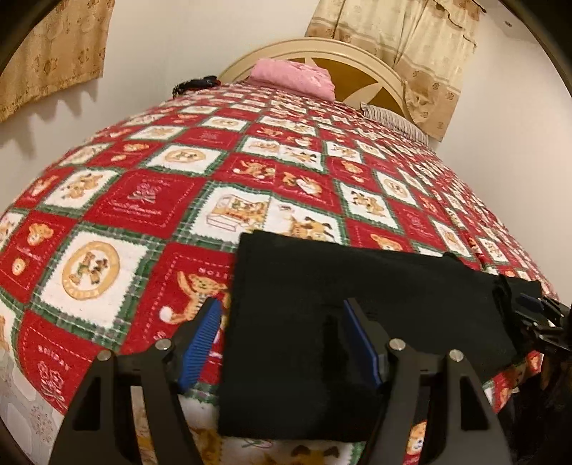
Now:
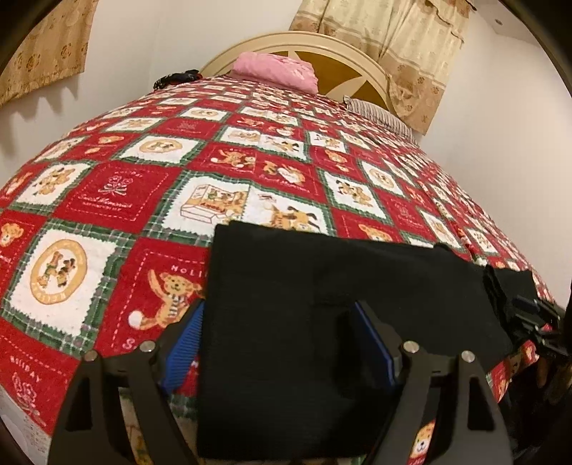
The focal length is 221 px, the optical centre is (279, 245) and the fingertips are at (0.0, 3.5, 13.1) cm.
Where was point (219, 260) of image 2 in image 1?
[242, 265]
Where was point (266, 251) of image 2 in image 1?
[284, 259]
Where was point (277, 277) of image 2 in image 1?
[293, 282]
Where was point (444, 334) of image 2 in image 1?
[444, 339]
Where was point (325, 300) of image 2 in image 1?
[333, 305]
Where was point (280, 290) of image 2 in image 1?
[294, 294]
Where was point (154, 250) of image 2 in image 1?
[183, 254]
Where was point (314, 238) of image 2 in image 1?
[325, 246]
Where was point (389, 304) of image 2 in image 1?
[393, 312]
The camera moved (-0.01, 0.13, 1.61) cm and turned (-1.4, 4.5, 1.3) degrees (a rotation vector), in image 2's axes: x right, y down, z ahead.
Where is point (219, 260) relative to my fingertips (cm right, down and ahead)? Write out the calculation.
Same point in image 1: (242, 265)
Lens distortion: small
Without the rotation = (242, 265) rotated by (1.4, -4.5, -1.3) degrees = (224, 261)
Disparity in x = 224 − 219 = 5 px, too small to triangulate
Depth ≈ 11.2 cm
Right of the camera = (x − centre x) × depth ÷ focal length = (219 − 279) × 11.2 ÷ 221 = -3.0 cm
Down from the camera = (y − centre y) × depth ÷ focal length = (260 − 245) × 11.2 ÷ 221 = 0.8 cm
Offset = (right, down, depth) − fingertips = (-3.0, 0.8, 11.2) − (0.0, 3.5, 13.1) = (-3.0, -2.7, -1.9) cm
Between the fingers? no
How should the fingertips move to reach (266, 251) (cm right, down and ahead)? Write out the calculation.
Same point in image 1: (284, 259)
Lens distortion: small
Without the rotation = (284, 259) rotated by (1.4, -4.5, -1.3) degrees = (267, 254)
Disparity in y = 254 − 251 = 3 px, too small to triangulate
Depth ≈ 11.9 cm
Right of the camera = (x − centre x) × depth ÷ focal length = (266 − 279) × 11.9 ÷ 221 = -0.7 cm
Down from the camera = (y − centre y) × depth ÷ focal length = (251 − 245) × 11.9 ÷ 221 = 0.3 cm
Offset = (right, down, depth) − fingertips = (-0.7, 0.3, 11.9) − (0.0, 3.5, 13.1) = (-0.7, -3.2, -1.2) cm
Between the fingers? no
